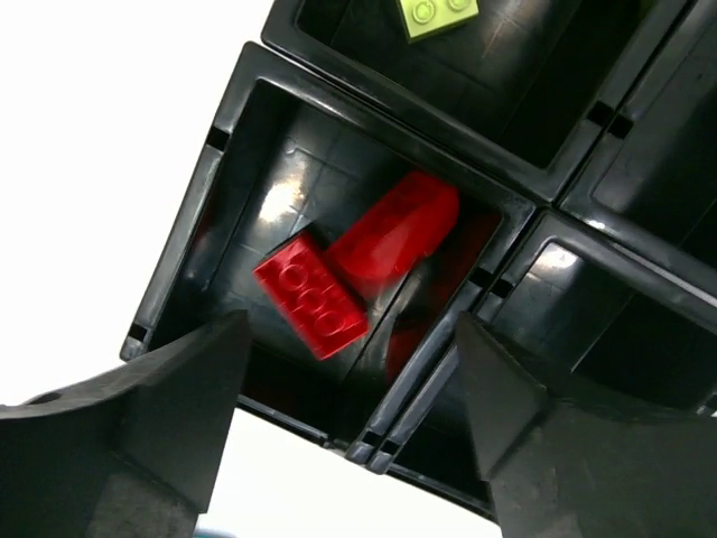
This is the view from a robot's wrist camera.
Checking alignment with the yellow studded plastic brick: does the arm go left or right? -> Right
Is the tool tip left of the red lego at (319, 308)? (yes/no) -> No
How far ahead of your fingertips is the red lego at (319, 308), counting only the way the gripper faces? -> 4.9 cm
